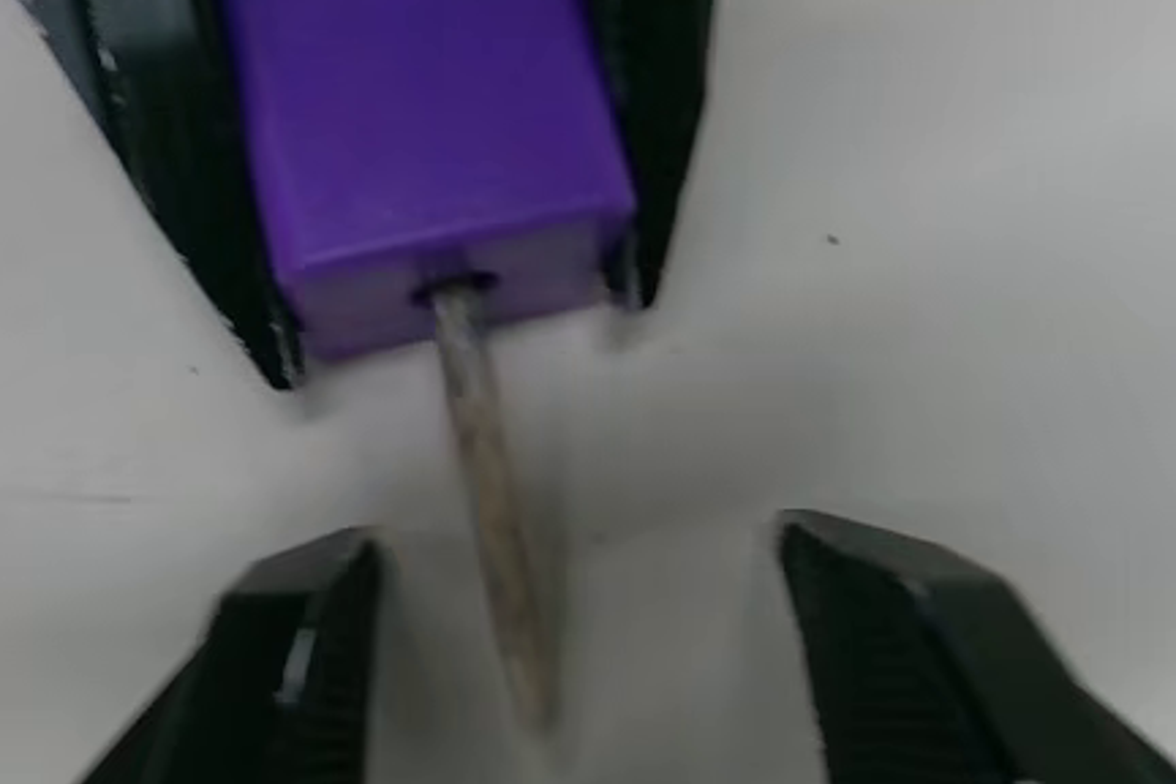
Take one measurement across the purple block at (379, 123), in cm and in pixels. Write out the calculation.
Physical size ≈ 2.8 cm
Opposite edges: (251, 151), (599, 75)
Apparent size = √((599 − 251)² + (151 − 75)²) = 356 px
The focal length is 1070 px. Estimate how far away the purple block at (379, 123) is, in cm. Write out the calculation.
Distance from the camera = focal length × physical size ÷ apparent size = 1070 × 2.8 ÷ 356 = 8.4 cm
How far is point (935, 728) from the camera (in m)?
0.068
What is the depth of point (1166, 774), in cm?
6.4
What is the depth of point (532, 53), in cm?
8.3
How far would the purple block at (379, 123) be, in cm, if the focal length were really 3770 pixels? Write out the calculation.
Distance from the camera = focal length × physical size ÷ apparent size = 3770 × 2.8 ÷ 356 = 29.7 cm
